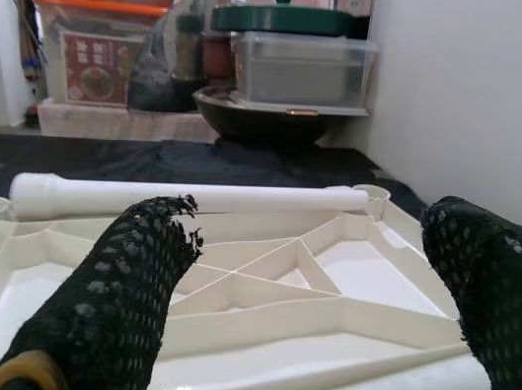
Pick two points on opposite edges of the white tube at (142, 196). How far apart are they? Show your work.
Physical size ≈ 39.6 cm
Edge pixels: (10, 196), (368, 196)
Size in the image = 368 − 10 = 358 px
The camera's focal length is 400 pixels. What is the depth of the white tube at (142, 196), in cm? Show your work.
Depth = focal length × physical size / size in the image = 400 × 39.6 / 358 = 44.2 cm
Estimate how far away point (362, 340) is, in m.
0.31
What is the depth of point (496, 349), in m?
0.07
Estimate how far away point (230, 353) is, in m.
0.29
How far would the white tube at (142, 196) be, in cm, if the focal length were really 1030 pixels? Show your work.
Depth = focal length × physical size / size in the image = 1030 × 39.6 / 358 = 113.9 cm
